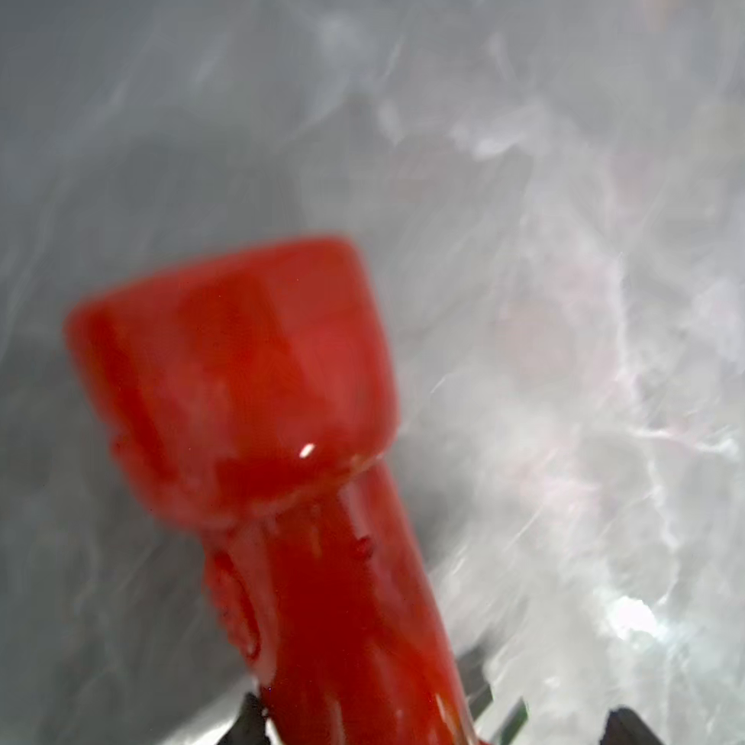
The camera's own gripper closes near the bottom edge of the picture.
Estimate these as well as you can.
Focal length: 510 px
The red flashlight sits 81 mm from the camera.
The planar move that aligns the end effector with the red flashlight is 19 mm left and 28 mm up.
